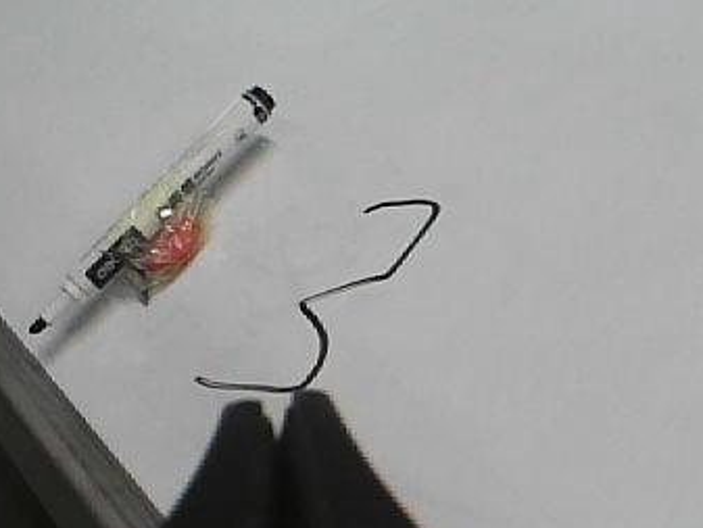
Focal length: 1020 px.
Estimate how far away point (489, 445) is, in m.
0.317
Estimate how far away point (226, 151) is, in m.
0.428
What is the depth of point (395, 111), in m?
0.426
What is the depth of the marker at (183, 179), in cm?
41.8
